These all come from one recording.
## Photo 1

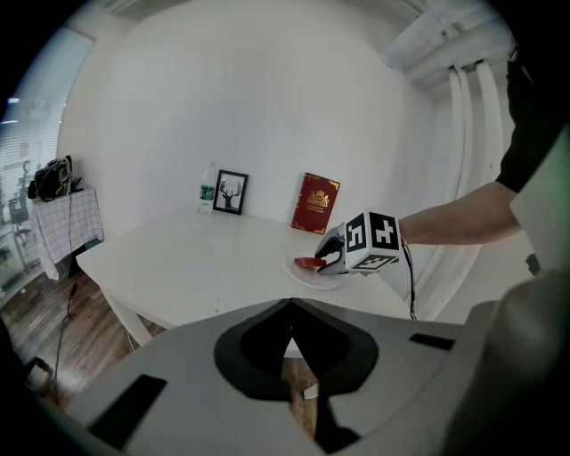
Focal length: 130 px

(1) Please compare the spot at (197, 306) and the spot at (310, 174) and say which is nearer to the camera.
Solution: spot at (197, 306)
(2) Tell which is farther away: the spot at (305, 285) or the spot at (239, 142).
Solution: spot at (239, 142)
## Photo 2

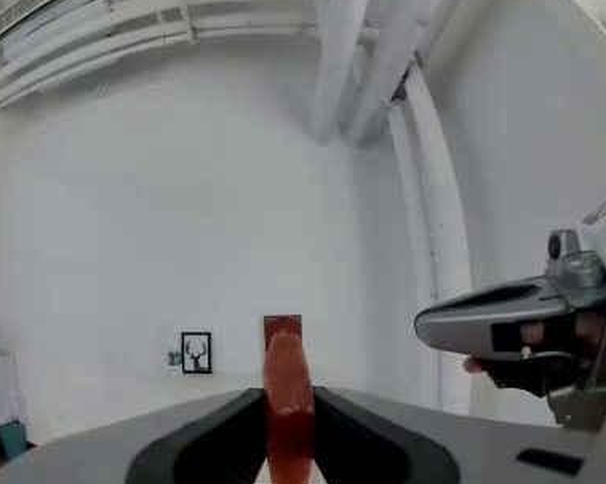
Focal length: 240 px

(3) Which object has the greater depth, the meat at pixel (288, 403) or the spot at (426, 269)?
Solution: spot at (426, 269)
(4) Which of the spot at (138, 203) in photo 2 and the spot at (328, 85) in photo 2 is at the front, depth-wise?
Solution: spot at (328, 85) in photo 2
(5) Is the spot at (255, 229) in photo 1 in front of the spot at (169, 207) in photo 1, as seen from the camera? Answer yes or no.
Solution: yes
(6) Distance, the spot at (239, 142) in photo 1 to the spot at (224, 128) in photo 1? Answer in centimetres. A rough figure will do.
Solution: 11
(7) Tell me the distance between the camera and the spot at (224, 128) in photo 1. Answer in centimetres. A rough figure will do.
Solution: 54
